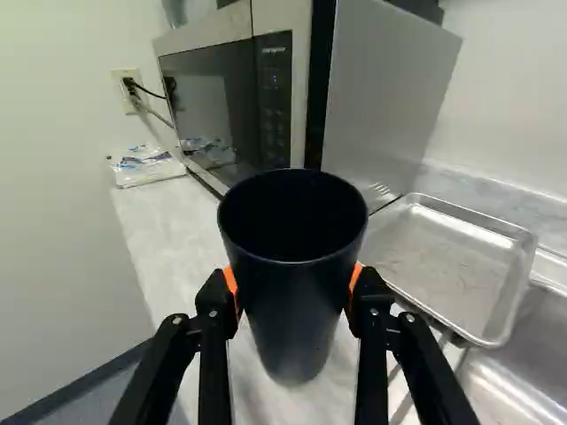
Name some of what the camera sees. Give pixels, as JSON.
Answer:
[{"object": "cup", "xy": [297, 310]}]

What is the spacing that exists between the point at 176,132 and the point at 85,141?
0.265 m

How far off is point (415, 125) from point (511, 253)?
0.279 m

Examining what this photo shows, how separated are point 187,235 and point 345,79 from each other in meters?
0.361

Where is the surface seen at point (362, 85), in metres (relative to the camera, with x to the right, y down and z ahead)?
(0.079, -0.153, 0.234)

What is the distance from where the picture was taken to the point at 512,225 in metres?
0.395

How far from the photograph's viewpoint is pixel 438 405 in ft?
0.265

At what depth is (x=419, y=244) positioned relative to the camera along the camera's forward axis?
0.387 metres

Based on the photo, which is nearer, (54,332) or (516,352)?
(516,352)

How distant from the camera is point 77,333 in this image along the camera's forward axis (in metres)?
0.783

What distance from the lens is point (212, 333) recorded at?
0.365 ft

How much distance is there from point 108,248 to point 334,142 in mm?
859

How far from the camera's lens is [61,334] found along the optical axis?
0.748 metres

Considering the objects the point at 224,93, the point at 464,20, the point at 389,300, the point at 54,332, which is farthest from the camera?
the point at 54,332

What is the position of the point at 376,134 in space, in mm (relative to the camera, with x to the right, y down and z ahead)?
(121, -126, 300)

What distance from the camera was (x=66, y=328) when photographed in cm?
75.2

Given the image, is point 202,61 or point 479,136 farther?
point 479,136

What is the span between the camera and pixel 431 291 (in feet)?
0.988
